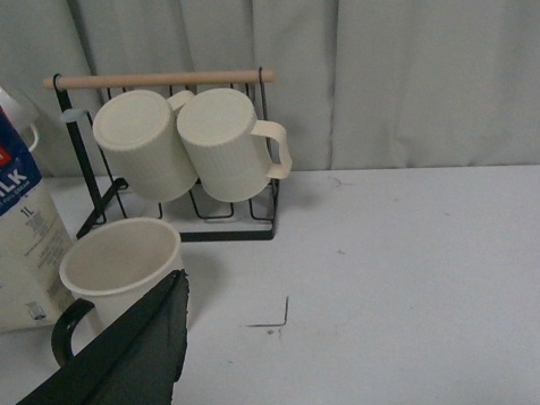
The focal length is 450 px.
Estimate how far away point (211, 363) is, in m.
0.379
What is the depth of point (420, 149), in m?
0.621
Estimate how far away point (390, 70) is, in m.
0.536
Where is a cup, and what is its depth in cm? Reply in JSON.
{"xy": [221, 132], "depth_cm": 42.0}
